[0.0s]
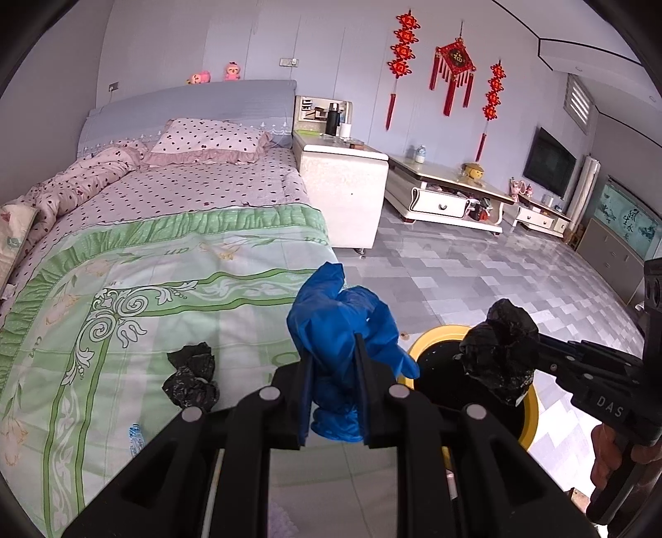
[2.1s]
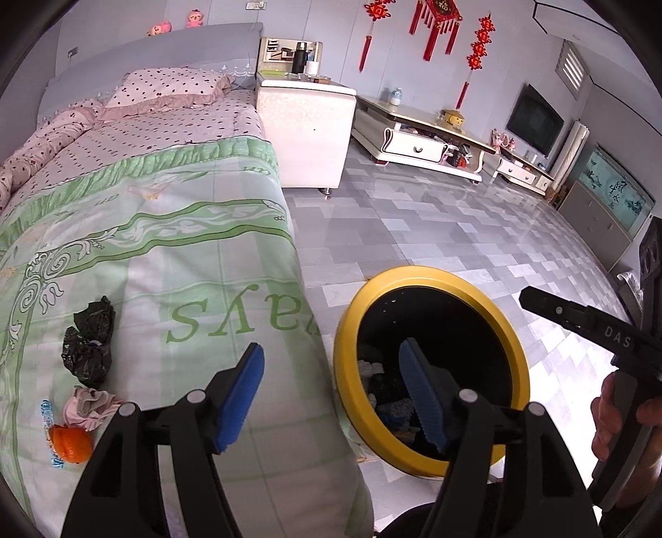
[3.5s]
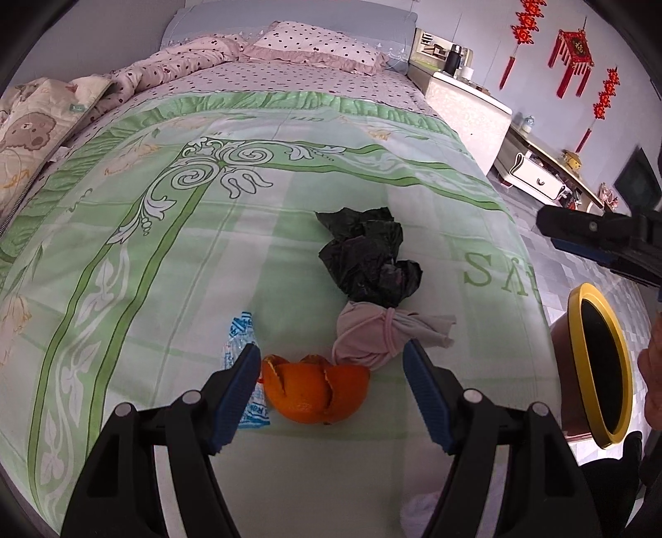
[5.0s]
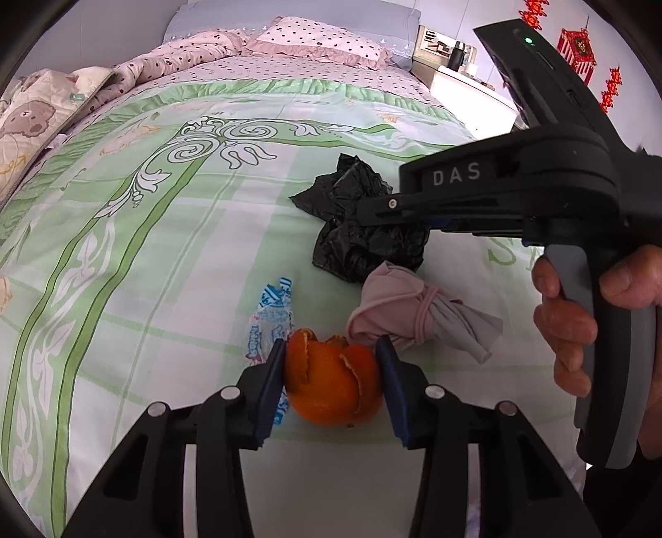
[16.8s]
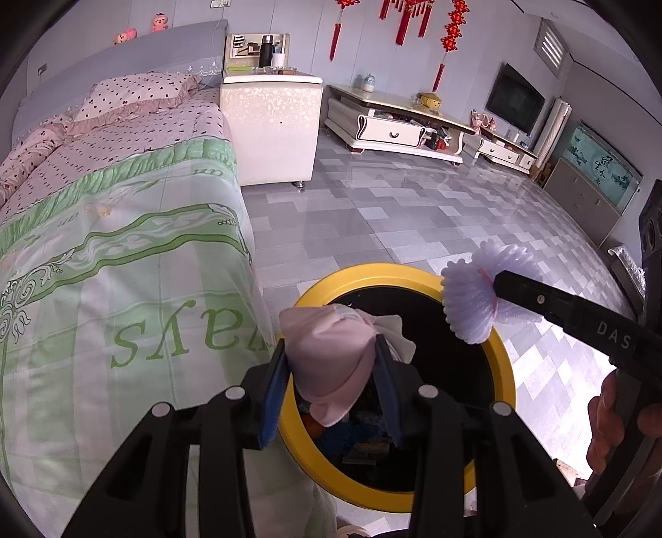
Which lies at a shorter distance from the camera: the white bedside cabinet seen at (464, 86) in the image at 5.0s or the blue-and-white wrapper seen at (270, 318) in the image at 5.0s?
The blue-and-white wrapper
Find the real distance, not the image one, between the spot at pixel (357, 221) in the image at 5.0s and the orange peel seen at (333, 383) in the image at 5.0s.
0.10 m
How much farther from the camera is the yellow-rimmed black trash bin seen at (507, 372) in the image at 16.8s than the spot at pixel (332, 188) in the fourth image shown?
0.05 m
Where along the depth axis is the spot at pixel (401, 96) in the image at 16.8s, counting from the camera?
2.02 m
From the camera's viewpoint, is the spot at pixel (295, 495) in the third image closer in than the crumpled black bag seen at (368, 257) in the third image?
Yes
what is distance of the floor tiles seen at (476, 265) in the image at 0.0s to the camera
1.68 m
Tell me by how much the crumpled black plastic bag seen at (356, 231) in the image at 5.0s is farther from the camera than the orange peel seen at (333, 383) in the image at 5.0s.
0.06 m
